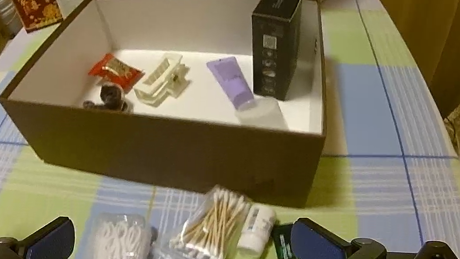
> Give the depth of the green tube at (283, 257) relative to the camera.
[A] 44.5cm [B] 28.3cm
[B]
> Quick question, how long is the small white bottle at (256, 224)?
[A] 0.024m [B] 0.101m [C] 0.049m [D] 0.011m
[C]
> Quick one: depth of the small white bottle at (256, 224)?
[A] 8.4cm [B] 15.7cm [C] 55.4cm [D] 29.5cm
[D]
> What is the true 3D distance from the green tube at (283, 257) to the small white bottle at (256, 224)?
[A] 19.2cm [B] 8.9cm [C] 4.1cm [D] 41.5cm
[C]
